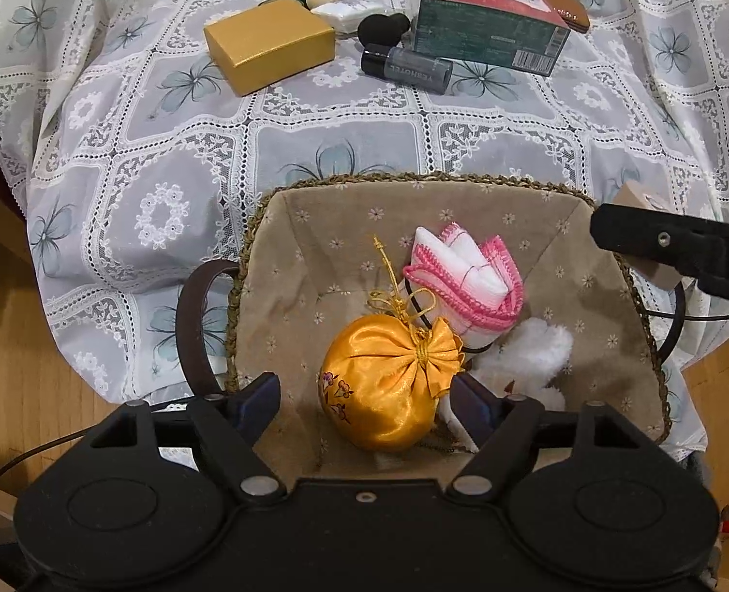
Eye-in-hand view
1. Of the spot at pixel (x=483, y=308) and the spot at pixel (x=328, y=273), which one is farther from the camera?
The spot at pixel (x=328, y=273)
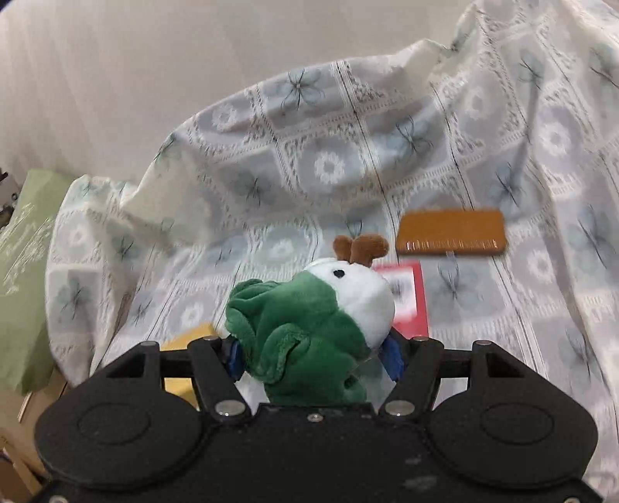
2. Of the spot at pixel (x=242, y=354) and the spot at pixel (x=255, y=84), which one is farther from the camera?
The spot at pixel (x=255, y=84)
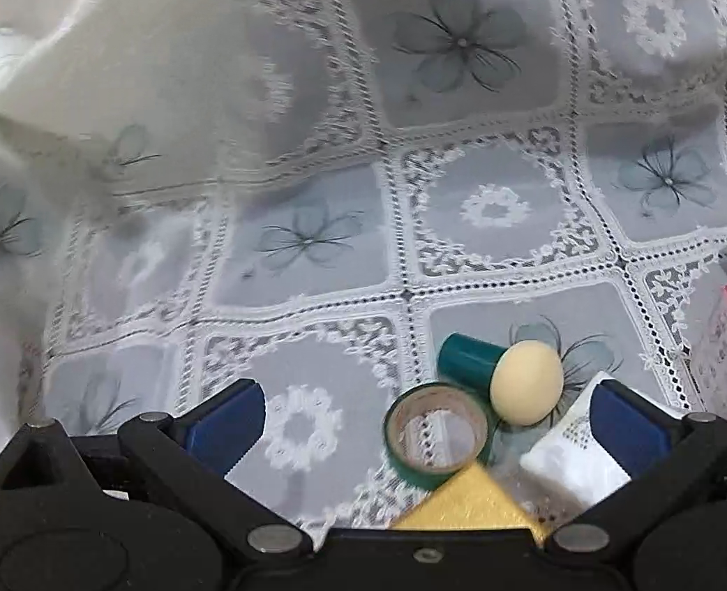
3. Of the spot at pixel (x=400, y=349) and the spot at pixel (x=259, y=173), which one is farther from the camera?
The spot at pixel (x=259, y=173)
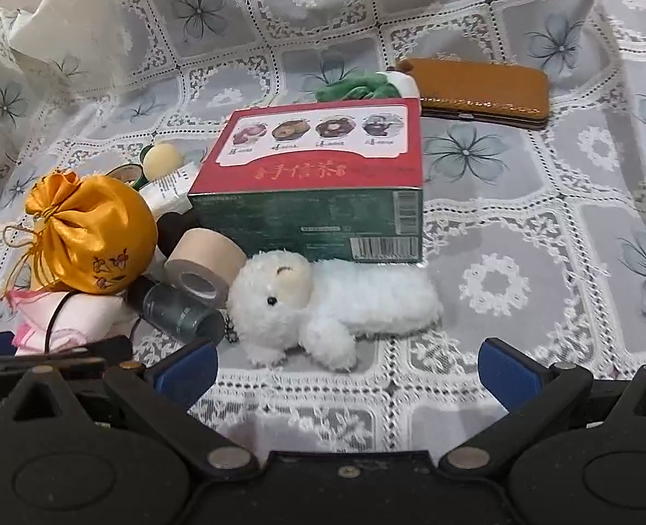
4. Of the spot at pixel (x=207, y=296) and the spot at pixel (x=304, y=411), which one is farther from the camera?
The spot at pixel (x=207, y=296)
